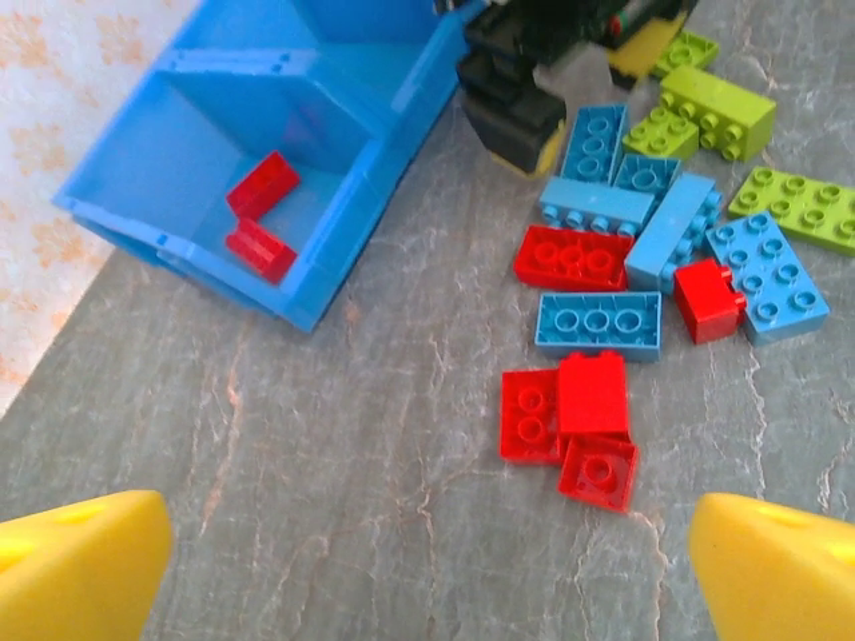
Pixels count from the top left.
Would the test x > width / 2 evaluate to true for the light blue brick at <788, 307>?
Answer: yes
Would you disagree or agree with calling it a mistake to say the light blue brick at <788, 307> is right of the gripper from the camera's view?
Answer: disagree
